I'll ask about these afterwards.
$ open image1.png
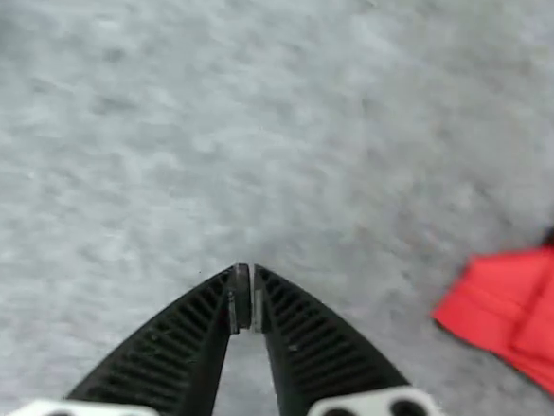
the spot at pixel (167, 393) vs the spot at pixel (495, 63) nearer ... The spot at pixel (167, 393)
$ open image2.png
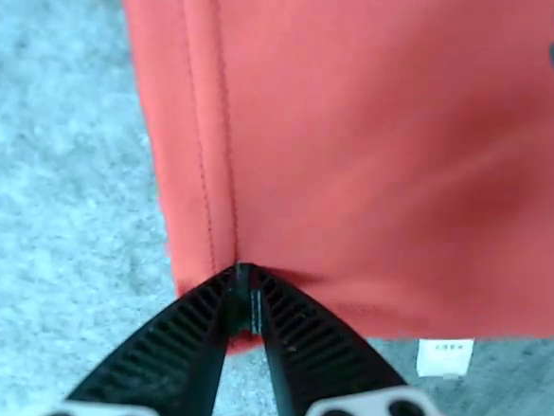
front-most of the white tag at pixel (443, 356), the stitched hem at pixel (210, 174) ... The stitched hem
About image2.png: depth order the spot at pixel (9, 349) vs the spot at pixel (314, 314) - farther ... The spot at pixel (9, 349)
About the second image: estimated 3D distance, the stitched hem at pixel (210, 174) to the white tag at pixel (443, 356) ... 102 mm
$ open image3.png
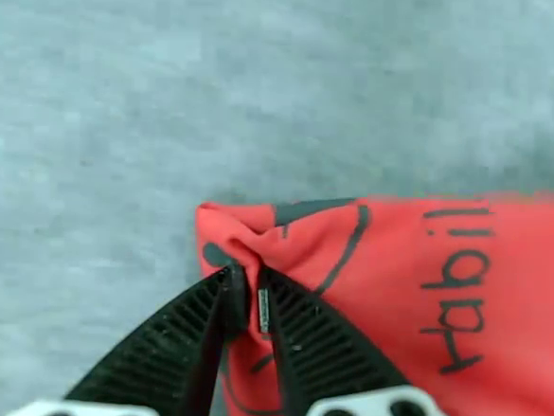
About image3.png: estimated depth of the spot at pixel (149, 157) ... 141 mm
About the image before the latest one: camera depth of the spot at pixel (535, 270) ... 126 mm
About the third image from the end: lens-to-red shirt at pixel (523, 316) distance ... 150 mm
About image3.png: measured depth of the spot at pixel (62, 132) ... 136 mm
